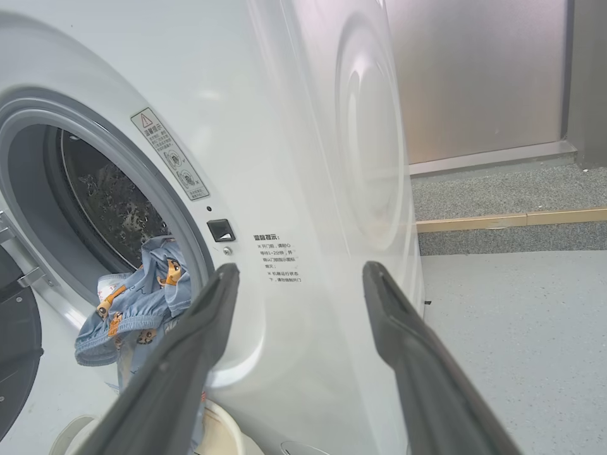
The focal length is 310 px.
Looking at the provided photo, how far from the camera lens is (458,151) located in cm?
106.3

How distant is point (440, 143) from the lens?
1065 millimetres

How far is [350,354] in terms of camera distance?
11.23 inches

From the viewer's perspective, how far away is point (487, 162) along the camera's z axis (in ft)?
3.29

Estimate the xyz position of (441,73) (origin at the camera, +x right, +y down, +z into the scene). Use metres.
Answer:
(0.429, -0.483, 0.958)

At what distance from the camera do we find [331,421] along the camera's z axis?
35.8 centimetres

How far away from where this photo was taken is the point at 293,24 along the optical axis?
21.0 centimetres

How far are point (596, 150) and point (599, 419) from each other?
29.71 inches

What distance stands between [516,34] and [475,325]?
823 mm

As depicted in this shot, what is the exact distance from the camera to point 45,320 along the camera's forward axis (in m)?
0.54

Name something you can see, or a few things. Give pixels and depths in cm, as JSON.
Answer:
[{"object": "door", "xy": [6, 342], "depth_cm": 44.6}]

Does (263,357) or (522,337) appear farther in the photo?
(522,337)

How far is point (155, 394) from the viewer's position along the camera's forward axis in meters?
0.06

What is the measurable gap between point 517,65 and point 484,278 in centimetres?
64.3

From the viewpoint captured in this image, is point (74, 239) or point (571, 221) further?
point (571, 221)

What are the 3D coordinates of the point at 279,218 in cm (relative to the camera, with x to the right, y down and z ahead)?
(-1.8, -0.7, 23.1)

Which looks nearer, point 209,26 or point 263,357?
point 209,26

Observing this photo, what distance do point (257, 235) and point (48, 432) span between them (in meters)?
0.92
